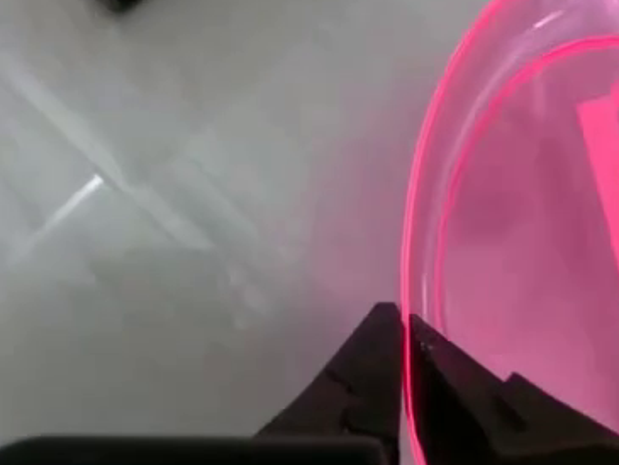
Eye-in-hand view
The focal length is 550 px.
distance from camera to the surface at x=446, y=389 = 7.2 centimetres
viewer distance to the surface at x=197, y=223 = 12.3 centimetres
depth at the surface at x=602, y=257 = 15.0 centimetres
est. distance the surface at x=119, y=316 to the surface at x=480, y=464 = 8.1 centimetres
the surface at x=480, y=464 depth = 6.1 centimetres
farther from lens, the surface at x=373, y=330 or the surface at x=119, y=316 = the surface at x=119, y=316
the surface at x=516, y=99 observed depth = 14.9 centimetres
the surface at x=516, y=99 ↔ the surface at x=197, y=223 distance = 9.3 centimetres
